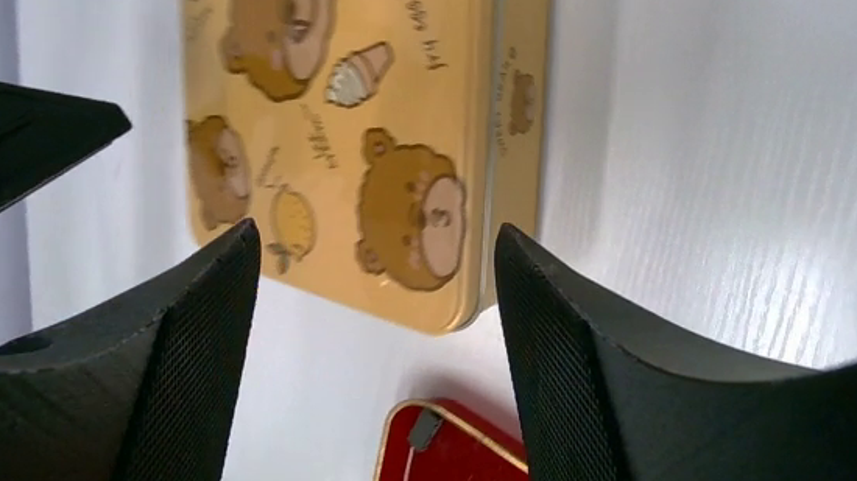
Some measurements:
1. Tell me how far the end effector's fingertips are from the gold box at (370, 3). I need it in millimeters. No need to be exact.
Around 114 mm.
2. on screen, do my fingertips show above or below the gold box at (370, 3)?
Below.
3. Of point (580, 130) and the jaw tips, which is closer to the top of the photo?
Point (580, 130).
